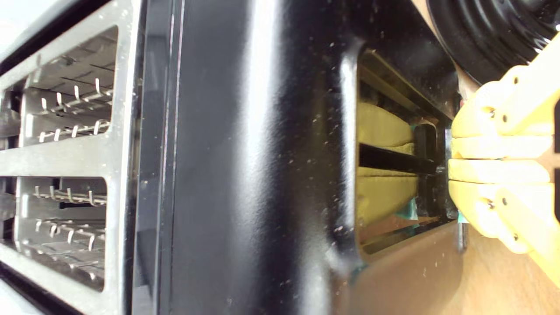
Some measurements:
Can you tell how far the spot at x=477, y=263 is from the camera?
Depth: 10.8 in.
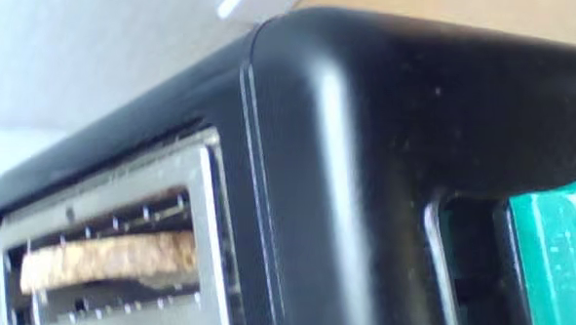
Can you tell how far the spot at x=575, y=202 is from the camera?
Depth: 10.8 in.
